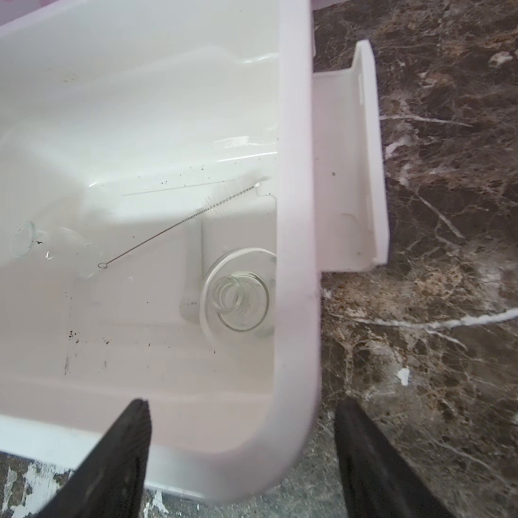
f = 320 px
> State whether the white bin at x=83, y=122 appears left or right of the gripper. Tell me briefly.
Going by the photo, left.
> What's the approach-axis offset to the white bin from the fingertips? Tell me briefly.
The white bin: 25.1 cm.
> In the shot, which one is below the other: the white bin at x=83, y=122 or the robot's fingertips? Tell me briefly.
The robot's fingertips appear below the white bin at x=83, y=122 in the shot.
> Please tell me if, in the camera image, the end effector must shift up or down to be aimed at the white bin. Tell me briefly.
Up, in the image.
